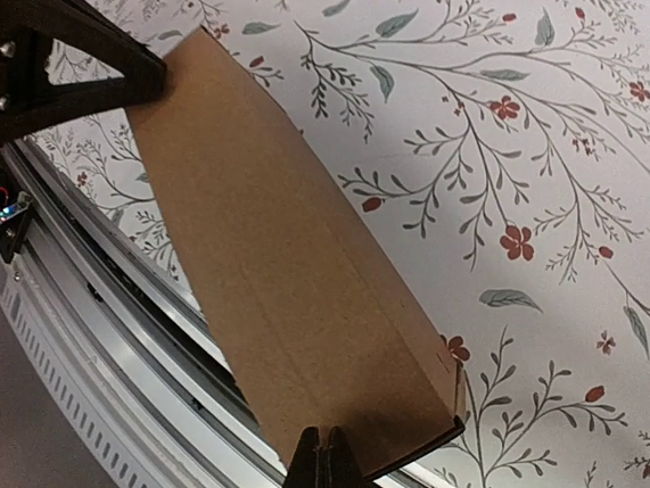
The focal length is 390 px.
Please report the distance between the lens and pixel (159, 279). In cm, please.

24.4cm.

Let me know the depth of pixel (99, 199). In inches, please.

10.9in.

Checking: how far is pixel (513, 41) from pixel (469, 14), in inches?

1.3in.

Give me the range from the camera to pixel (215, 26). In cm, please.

26.6cm.

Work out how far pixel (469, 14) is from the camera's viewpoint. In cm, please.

20.1cm.

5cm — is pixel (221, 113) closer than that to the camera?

Nope.

